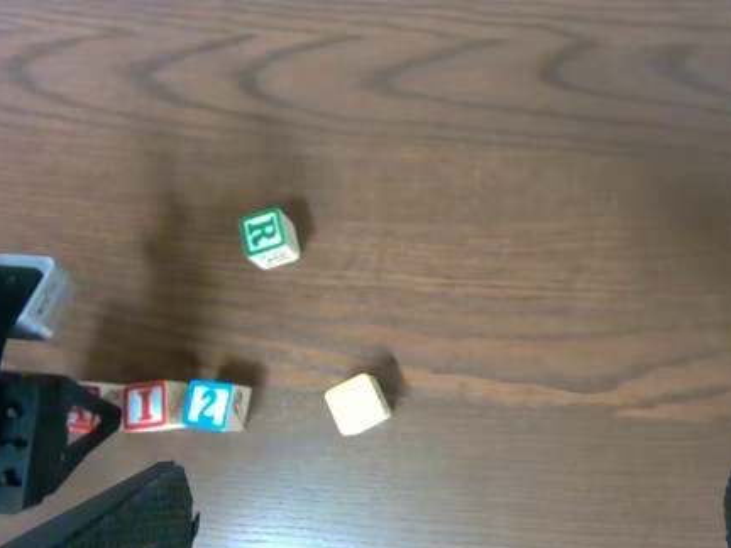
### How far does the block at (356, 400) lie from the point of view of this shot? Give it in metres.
0.348 metres

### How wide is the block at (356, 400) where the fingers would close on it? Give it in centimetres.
3.3 centimetres

